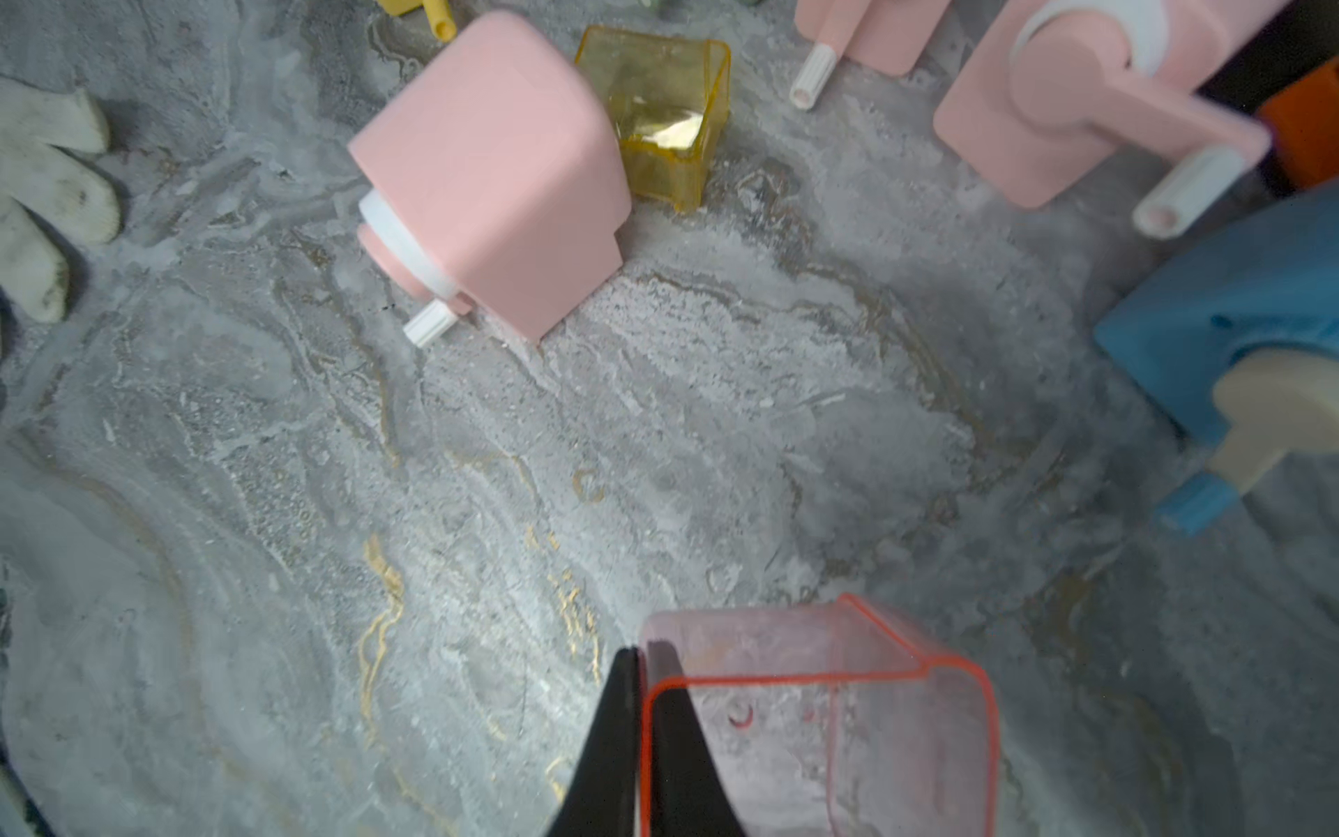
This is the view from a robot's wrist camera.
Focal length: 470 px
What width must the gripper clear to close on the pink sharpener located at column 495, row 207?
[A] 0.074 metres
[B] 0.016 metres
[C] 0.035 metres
A

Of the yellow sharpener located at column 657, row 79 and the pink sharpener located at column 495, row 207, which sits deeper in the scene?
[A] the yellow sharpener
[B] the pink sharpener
A

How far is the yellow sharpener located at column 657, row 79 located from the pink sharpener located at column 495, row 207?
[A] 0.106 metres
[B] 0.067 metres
A

